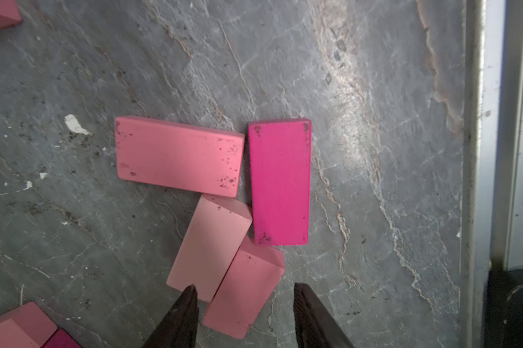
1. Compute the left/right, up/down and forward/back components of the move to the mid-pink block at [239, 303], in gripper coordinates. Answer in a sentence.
In the end effector's own frame, reaching the mid-pink block at [239, 303] takes a move of 0.004 m to the left, 0.034 m down and 0.022 m forward.
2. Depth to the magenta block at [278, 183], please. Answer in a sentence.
The magenta block at [278, 183] lies at roughly 0.102 m from the camera.
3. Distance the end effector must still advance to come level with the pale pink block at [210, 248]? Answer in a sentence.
In the gripper's forward direction, the gap from the tips to the pale pink block at [210, 248] measures 0.028 m.
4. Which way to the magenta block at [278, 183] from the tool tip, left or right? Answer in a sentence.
To bring the tool in line with the magenta block at [278, 183], nudge it right.
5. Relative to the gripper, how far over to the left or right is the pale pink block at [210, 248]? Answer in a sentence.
The lateral shift required before the jaws line up with the pale pink block at [210, 248] is 0.021 m to the left.
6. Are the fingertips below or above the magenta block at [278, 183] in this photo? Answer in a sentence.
The fingertips appear below the magenta block at [278, 183] in the photo.
